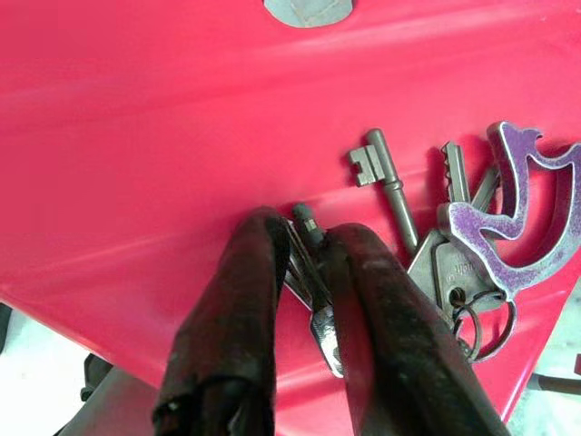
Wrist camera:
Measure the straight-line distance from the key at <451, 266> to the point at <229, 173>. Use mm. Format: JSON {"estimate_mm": 70}
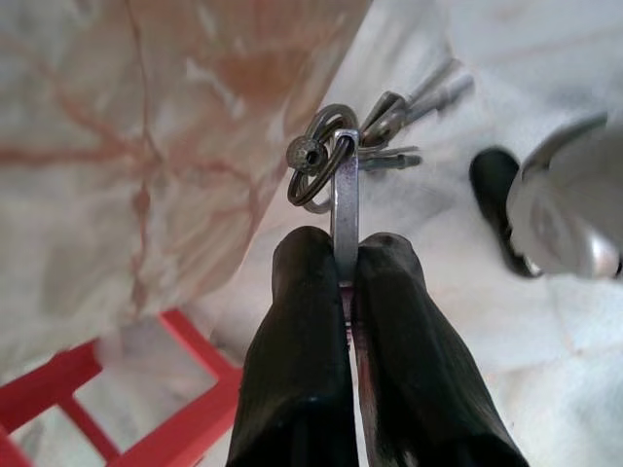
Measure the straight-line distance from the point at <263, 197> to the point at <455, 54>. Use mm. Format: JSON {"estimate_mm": 394}
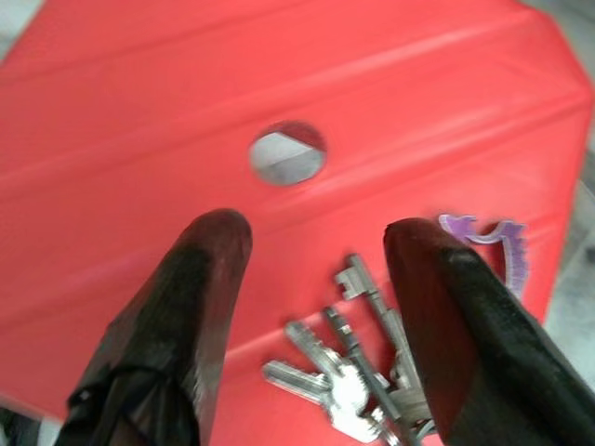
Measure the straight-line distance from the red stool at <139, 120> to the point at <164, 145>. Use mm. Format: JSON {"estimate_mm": 16}
